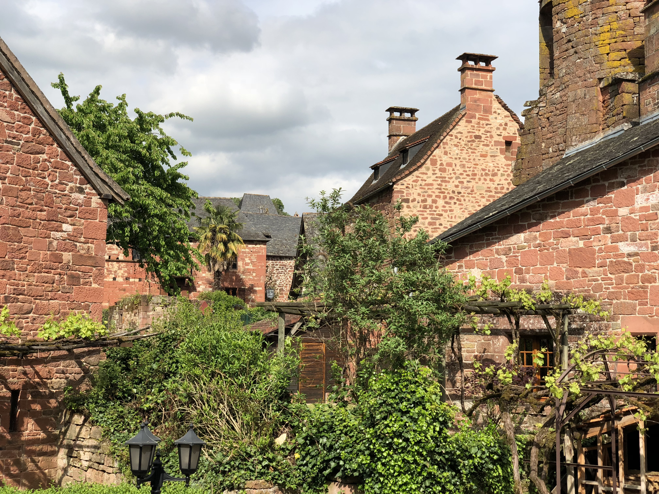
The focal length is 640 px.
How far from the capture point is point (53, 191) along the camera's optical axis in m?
11.2

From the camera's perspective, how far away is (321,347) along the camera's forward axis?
19.0m

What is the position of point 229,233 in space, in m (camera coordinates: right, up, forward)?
(-5.73, 0.75, 36.41)

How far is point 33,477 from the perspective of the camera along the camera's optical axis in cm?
1063

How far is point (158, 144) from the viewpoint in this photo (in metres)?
21.5

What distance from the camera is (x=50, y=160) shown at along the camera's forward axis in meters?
11.2

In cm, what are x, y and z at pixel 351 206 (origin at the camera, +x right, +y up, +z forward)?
(42, 76, 1206)

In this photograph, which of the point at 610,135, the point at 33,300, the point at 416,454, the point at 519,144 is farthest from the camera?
the point at 519,144

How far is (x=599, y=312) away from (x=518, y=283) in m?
1.93

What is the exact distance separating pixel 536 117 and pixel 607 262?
8429mm

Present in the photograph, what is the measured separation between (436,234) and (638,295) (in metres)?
8.21

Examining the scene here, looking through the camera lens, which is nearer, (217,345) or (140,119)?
(217,345)

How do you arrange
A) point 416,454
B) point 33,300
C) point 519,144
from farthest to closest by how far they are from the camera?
point 519,144
point 33,300
point 416,454

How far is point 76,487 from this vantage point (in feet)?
28.6

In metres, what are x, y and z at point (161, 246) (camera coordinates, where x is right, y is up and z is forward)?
(-5.49, 0.02, 20.73)

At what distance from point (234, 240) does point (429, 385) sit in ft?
91.0

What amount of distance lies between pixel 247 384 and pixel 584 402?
5.16 m

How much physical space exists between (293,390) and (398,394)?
2301mm

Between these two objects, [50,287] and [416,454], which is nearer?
[416,454]

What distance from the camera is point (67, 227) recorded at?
37.3 feet

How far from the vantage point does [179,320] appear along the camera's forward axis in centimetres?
1237

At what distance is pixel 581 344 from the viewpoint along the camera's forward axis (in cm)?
925

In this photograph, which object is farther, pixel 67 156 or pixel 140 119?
pixel 140 119
